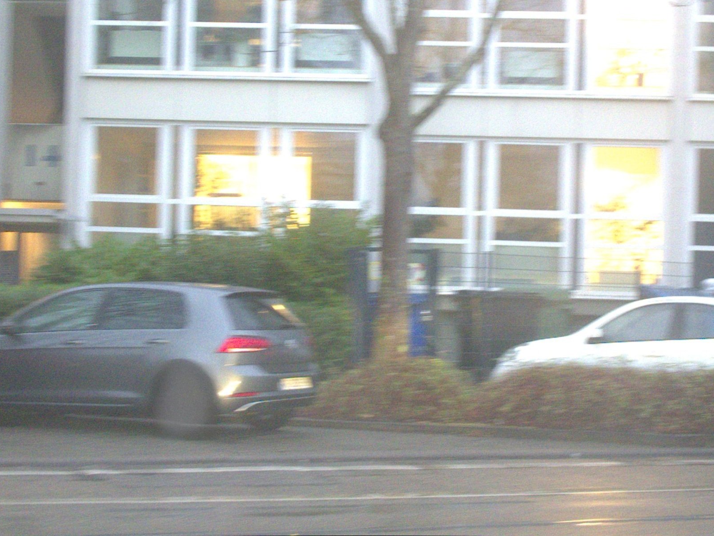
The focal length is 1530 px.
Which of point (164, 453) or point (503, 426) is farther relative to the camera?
point (503, 426)

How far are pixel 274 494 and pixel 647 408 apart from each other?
5851 millimetres

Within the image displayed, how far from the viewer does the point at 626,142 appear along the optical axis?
28.5 m

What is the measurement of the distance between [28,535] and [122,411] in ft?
20.4

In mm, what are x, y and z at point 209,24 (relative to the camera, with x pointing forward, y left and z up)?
(27424, 2650, 4338)

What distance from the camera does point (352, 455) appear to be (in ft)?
42.7

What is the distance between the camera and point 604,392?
1530 cm

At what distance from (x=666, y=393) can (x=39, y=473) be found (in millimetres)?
6790

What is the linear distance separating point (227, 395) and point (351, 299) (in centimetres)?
779

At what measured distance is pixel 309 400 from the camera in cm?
1458

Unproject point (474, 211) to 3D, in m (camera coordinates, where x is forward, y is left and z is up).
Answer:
(28.69, -2.21, 1.05)

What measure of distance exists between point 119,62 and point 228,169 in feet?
17.3

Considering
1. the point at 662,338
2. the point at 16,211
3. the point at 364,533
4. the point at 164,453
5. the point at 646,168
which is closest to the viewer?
the point at 364,533

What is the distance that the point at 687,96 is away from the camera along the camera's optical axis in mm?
28326

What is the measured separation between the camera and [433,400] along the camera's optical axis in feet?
53.2

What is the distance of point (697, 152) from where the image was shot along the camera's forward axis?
28.3 m

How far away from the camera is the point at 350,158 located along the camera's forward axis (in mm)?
32591

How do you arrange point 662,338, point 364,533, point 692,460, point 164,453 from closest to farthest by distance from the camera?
1. point 364,533
2. point 164,453
3. point 692,460
4. point 662,338

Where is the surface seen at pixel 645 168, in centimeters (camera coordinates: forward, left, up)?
(3050, -574, 196)

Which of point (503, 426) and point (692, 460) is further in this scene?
point (503, 426)

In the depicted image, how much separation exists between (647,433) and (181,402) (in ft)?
14.6

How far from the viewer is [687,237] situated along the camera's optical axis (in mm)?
28313

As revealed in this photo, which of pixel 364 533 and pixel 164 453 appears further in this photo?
pixel 164 453
